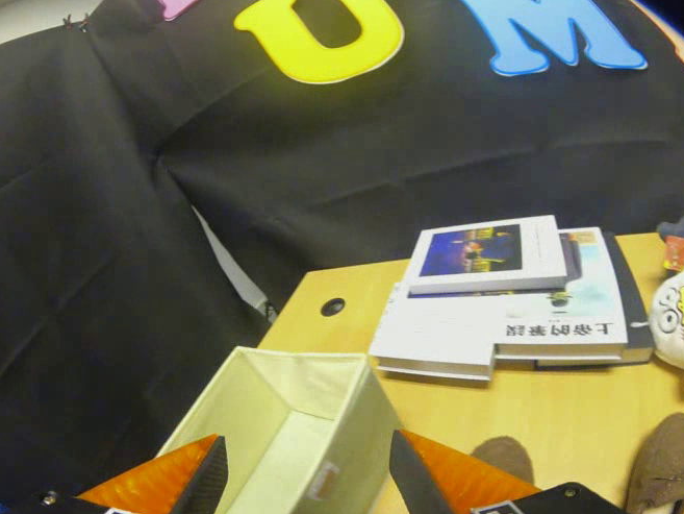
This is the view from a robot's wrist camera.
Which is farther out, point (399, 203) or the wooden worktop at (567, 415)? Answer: I'd go with point (399, 203).
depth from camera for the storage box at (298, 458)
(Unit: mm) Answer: I'd say 377 mm.
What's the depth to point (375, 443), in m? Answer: The depth is 0.292 m.
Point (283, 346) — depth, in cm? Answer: It's about 64.7 cm away.
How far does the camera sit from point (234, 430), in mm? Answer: Approximately 360 mm.
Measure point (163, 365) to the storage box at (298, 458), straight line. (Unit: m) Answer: Best guess: 0.613 m.
